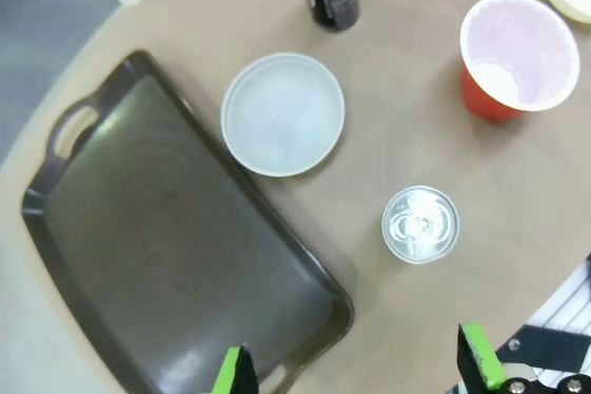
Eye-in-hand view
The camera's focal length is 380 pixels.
<question>In the real world, how wide is the white bowl near (282, 113)?
a: 5.8 centimeters
b: 11.6 centimeters
c: 23.2 centimeters
d: 46.6 centimeters</question>
<answer>b</answer>
